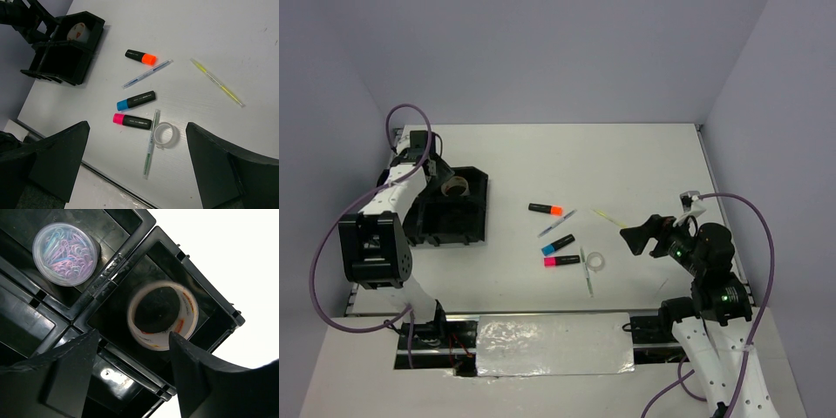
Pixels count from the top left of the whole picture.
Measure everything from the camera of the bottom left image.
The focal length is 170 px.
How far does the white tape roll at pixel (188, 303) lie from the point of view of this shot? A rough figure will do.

22 centimetres.

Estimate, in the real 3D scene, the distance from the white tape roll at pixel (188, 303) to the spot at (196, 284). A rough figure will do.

5 centimetres.

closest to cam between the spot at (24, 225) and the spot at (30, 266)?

The spot at (30, 266).

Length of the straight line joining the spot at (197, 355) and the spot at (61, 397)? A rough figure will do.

7 centimetres.

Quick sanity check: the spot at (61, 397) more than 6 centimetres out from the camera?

Yes.

